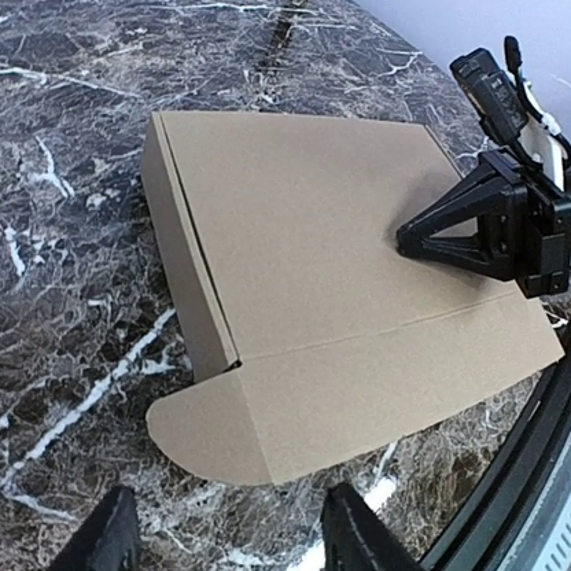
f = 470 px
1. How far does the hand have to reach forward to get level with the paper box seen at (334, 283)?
17cm
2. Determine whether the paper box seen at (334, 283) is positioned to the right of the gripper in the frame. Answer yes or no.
yes
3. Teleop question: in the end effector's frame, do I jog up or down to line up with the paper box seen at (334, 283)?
down
